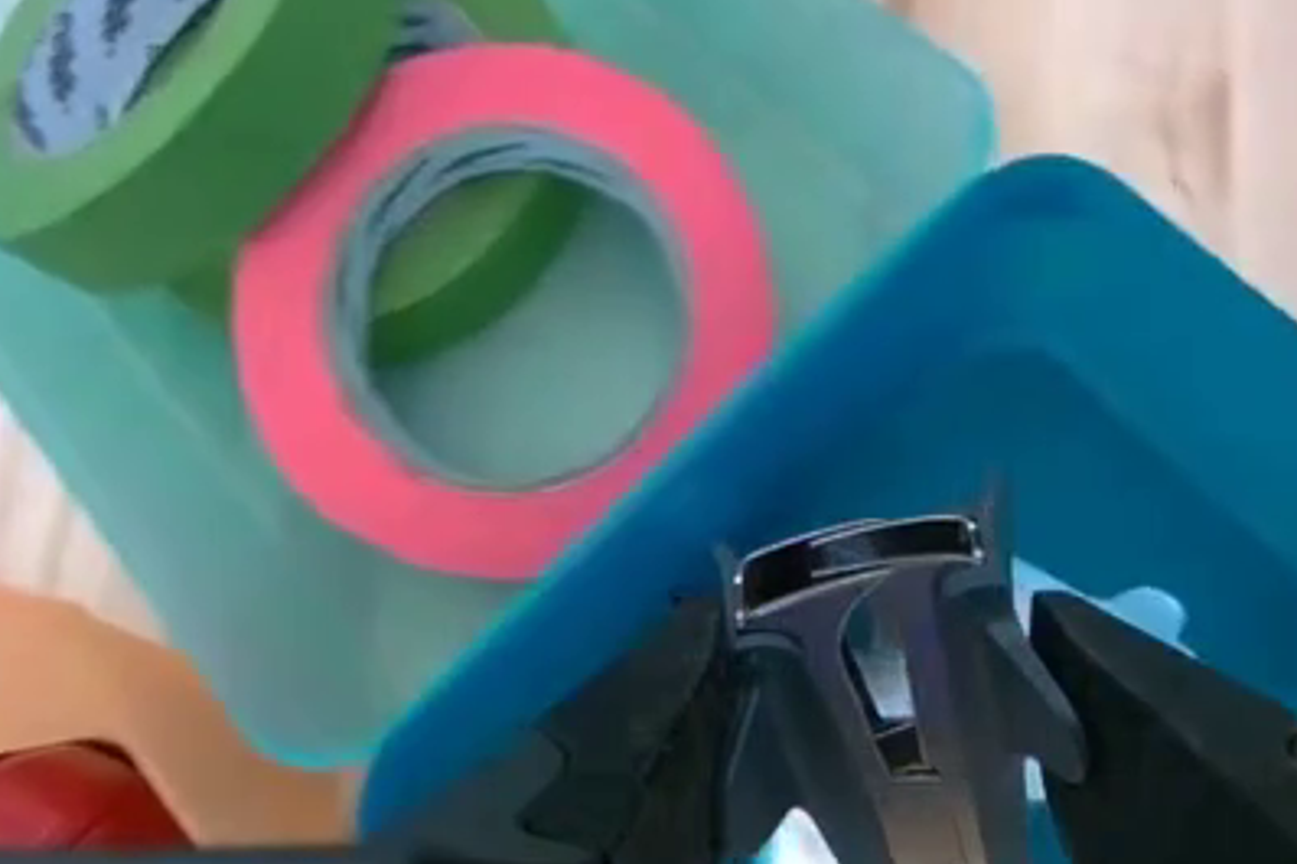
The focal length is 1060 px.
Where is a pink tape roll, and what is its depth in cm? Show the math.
Location: (483, 109)
Edge pixels: (299, 492), (680, 111)
Size in the image = √((680 − 299)² + (492 − 111)²) = 539 px
Real size ≈ 11.6 cm
Distance = focal length × real size ÷ size in the image = 1060 × 11.6 ÷ 539 = 22.8 cm
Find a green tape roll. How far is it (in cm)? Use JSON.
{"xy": [187, 57], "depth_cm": 21.4}
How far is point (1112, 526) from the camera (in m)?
0.244
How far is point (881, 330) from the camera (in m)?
0.214
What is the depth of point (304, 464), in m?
0.221
